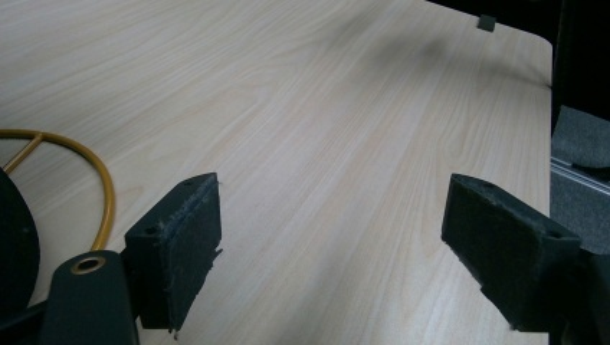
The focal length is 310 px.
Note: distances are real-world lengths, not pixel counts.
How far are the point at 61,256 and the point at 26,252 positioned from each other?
0.066 feet

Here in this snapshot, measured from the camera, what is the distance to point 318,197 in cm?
20.4

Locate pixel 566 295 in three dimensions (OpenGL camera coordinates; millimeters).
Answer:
(54, -26, -65)

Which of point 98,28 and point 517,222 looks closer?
point 517,222

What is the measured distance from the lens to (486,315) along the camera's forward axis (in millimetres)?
166

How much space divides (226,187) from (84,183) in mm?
86

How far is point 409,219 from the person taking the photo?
7.90 inches

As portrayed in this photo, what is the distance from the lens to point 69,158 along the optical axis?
0.200 metres

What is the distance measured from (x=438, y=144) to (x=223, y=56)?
0.210 metres

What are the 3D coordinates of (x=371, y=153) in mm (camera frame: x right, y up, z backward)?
(50, 15, -235)

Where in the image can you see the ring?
(108,194)

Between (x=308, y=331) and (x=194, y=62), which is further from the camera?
(x=194, y=62)

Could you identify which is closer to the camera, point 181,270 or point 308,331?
point 181,270

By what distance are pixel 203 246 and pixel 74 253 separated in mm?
123

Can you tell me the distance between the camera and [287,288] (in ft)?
0.537

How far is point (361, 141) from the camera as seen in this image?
243 millimetres

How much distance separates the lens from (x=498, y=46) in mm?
381

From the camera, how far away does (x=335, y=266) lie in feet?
0.573
